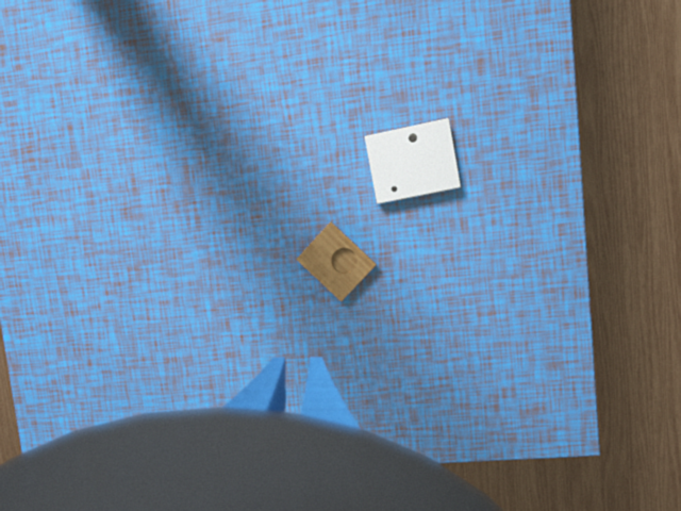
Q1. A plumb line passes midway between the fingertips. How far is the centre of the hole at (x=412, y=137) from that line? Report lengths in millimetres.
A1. 137 mm

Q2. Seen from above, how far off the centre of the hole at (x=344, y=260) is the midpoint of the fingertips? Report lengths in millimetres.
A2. 14 mm

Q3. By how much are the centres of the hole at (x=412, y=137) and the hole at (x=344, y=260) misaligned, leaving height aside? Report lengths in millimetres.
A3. 133 mm

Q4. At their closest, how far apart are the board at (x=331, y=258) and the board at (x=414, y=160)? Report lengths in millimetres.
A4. 43 mm

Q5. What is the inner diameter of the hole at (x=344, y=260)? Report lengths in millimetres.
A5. 25 mm

